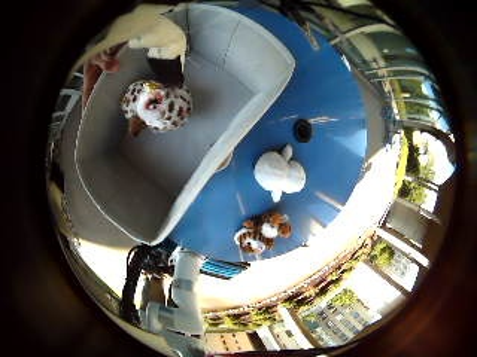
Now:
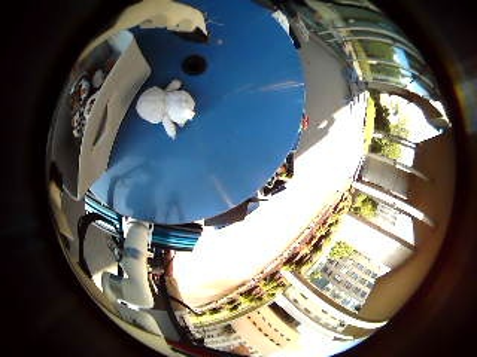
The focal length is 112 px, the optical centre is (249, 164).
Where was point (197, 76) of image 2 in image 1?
[304, 143]
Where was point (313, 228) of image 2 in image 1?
[326, 272]
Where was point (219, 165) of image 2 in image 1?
[294, 223]
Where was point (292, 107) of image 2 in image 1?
[354, 172]
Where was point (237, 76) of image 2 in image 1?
[328, 147]
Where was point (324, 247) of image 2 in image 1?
[329, 292]
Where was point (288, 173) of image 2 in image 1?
hidden
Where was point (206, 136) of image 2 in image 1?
[294, 199]
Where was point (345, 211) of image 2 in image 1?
[361, 259]
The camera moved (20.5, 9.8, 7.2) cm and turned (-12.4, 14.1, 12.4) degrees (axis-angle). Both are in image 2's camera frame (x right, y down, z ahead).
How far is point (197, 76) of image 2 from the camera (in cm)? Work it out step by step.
Match in image 1: (304, 143)
Lens distortion: too large to triangulate
Depth by eye ≈ 24.8 cm
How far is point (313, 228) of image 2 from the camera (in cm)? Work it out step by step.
Match in image 1: (326, 272)
Lens distortion: too large to triangulate
Depth by eye ≈ 434.0 cm
